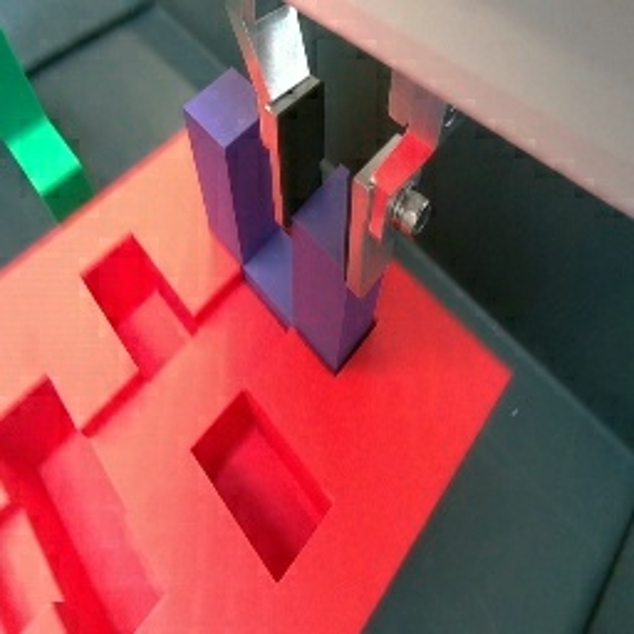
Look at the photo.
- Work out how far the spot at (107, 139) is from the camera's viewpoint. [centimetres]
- 33.6 cm
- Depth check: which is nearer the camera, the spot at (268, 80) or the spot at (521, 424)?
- The spot at (268, 80)
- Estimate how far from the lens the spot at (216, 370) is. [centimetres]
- 20.4 cm
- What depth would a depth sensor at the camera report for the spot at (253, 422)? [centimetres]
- 22.7 cm
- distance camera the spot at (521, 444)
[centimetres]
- 23.5 cm
